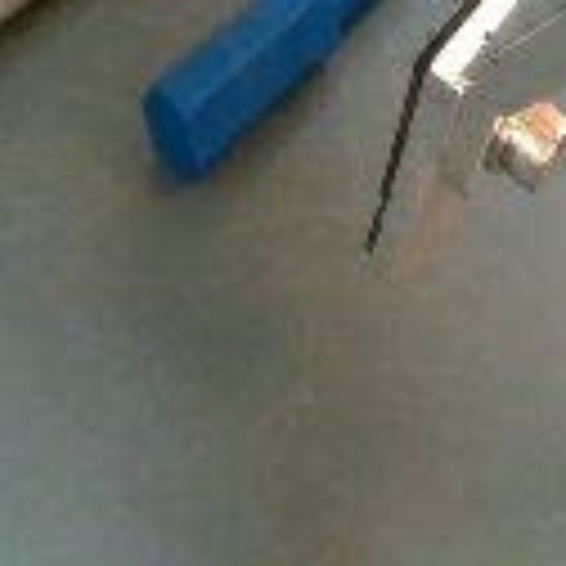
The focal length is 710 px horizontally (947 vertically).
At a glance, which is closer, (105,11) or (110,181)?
(110,181)

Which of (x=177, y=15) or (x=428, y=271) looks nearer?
(x=428, y=271)

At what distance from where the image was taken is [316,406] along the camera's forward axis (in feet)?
0.523

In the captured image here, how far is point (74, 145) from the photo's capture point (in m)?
0.187

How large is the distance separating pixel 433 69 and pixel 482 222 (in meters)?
0.085

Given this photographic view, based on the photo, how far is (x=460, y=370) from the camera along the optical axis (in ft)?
0.547

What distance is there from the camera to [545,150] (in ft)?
0.372

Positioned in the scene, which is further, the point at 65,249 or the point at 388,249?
the point at 65,249

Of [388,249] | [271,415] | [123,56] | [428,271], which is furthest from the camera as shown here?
[123,56]

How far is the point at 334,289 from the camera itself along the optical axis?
0.173 m

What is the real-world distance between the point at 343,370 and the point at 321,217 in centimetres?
3.3

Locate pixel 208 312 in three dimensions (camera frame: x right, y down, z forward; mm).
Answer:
(-18, 5, 168)

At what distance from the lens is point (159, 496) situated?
0.147 meters

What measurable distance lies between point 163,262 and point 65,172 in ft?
0.117

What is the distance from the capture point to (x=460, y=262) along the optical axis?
7.09 inches

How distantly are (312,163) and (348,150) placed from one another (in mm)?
11

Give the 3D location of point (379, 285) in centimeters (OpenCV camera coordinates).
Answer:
(2.3, 0.0, 17.5)

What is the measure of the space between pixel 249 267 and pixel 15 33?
3.79 inches

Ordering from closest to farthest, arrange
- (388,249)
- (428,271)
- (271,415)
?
(388,249)
(271,415)
(428,271)

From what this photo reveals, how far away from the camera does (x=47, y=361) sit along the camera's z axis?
0.518 ft

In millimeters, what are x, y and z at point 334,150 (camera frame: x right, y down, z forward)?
(14, -27, 193)

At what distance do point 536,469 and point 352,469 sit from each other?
1.53 inches

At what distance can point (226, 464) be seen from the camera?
0.151 m
